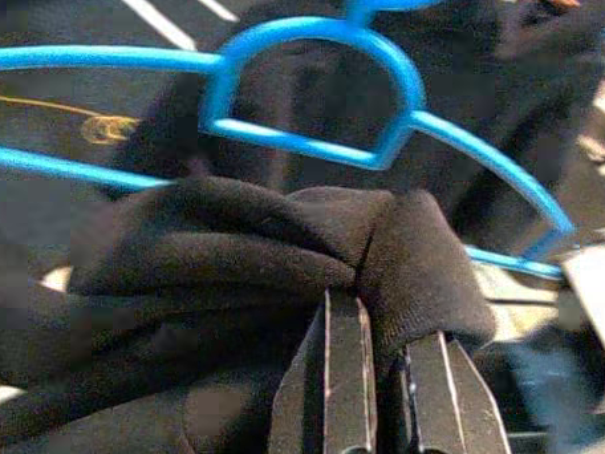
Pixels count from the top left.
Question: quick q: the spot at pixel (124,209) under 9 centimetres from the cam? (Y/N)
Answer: N

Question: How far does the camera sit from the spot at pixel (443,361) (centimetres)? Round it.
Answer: 7 centimetres from the camera.

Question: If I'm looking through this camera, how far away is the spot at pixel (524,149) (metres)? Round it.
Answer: Around 0.51 metres.

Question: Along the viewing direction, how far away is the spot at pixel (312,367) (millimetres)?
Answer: About 76 millimetres from the camera.

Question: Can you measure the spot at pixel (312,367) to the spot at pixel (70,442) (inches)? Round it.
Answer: Roughly 3 inches in a straight line.

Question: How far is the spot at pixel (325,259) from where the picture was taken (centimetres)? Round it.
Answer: Approximately 11 centimetres.

